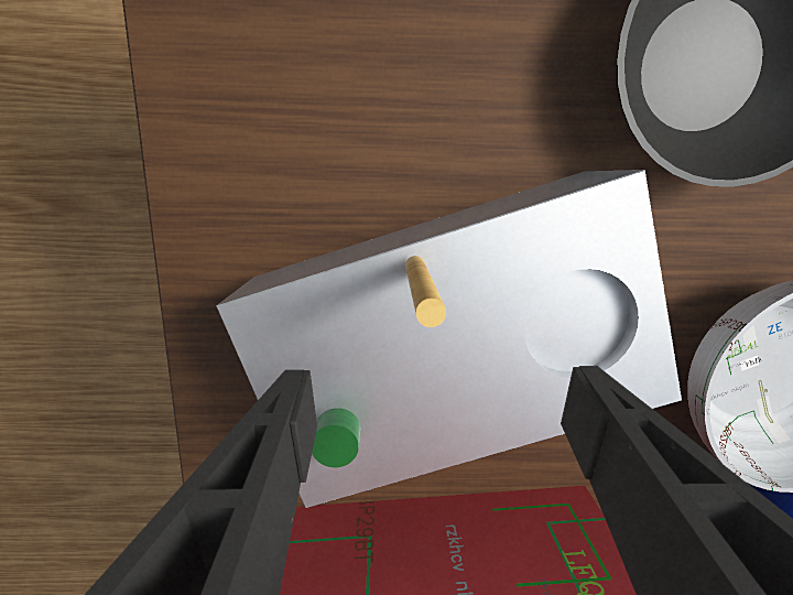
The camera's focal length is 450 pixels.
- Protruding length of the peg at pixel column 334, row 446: 1.5 cm
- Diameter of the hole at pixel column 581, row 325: 5.1 cm
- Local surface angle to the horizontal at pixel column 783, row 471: 76°
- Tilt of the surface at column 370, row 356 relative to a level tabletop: 0°
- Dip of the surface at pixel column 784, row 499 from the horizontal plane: 87°
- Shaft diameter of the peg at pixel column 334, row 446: 2.1 cm
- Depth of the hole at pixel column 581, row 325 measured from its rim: 0.8 cm
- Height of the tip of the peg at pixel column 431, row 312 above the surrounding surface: 6.8 cm
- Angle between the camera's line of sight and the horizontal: 75°
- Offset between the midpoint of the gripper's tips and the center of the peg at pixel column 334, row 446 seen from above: 7.1 cm
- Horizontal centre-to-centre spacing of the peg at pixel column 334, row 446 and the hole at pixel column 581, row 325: 11.9 cm
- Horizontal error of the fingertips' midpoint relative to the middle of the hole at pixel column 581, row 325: 7.4 cm
